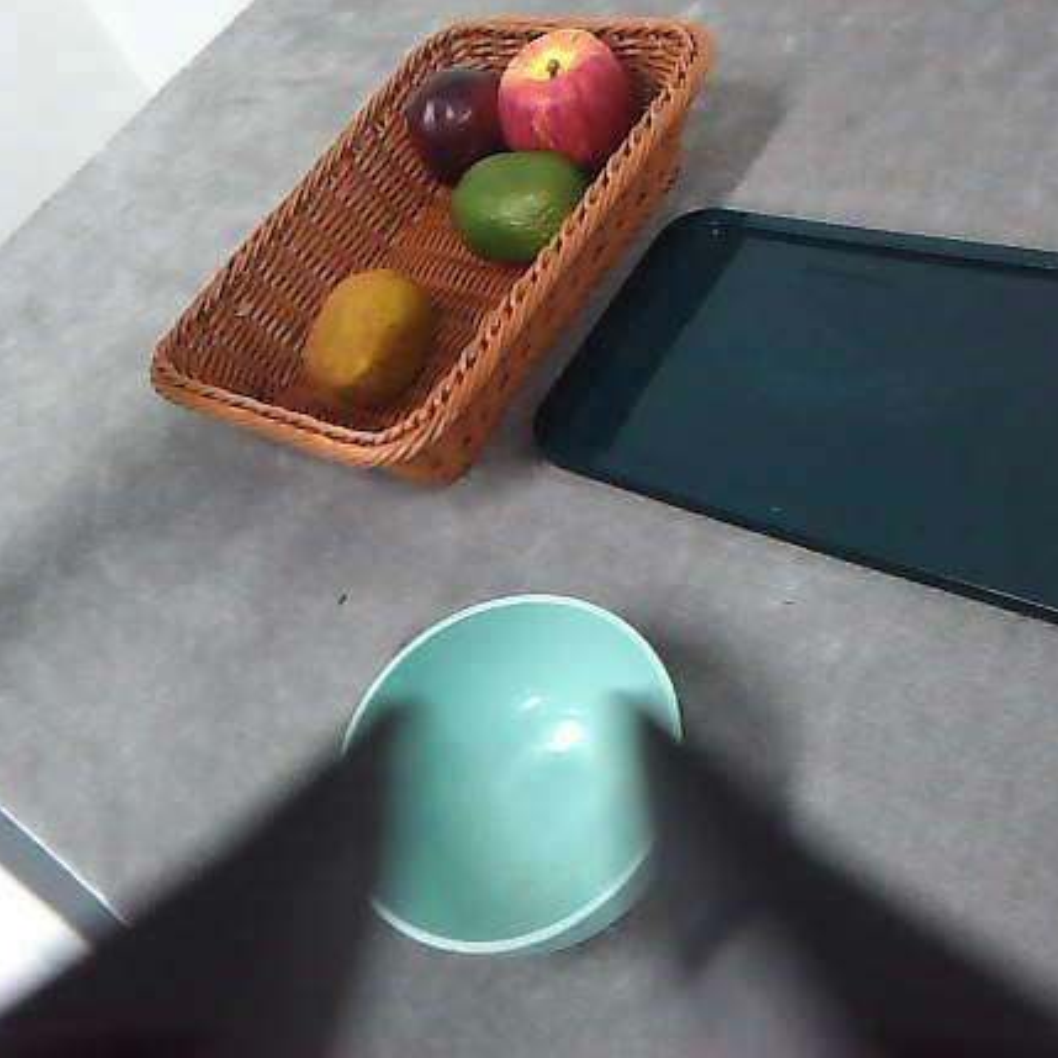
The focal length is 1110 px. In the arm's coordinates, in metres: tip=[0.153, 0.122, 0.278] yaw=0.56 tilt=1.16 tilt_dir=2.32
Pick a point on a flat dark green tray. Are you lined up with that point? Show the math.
Flat dark green tray: pixel (911, 403)
Where the gripper would land, going straight down: below the image
Gap right in the image ≈ 0.069 m
Gap up in the image ≈ 0.261 m
Image right, in the arm's axes = (cos(yaw), sin(yaw)) = (cos(0.56), sin(0.56)) = (0.847, 0.531)
Image up, in the arm's axes = (-sin(yaw), cos(yaw)) = (-0.531, 0.847)
Move = gap right · image right + gap up · image up = 0.069 · (0.847, 0.531) + 0.261 · (-0.531, 0.847) = (-0.080, 0.258) m
New position = tip + move = (0.153, 0.122) + (-0.080, 0.258) = (0.073, 0.380) m
Distance to move = √((-0.080)² + 0.258²) = 0.270 m
Lined up (within 0.02 m)? 0.270 ≥ 0.02, so no
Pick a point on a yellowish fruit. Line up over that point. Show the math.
Yellowish fruit: pixel (371, 334)
Where the gripper would land, going straight down: below the image
Gap right in the image ≈ -0.155 m
Gap up in the image ≈ 0.344 m
Image right, in the arm's axes = (cos(yaw), sin(yaw)) = (cos(0.56), sin(0.56)) = (0.847, 0.531)
Image up, in the arm's axes = (-sin(yaw), cos(yaw)) = (-0.531, 0.847)
Move = gap right · image right + gap up · image up = -0.155 · (0.847, 0.531) + 0.344 · (-0.531, 0.847) = (-0.314, 0.209) m
New position = tip + move = (0.153, 0.122) + (-0.314, 0.209) = (-0.161, 0.331) m
Distance to move = √((-0.314)² + 0.209²) = 0.377 m
Lined up to begin with (within 0.02 m)? 0.377 ≥ 0.02, so no
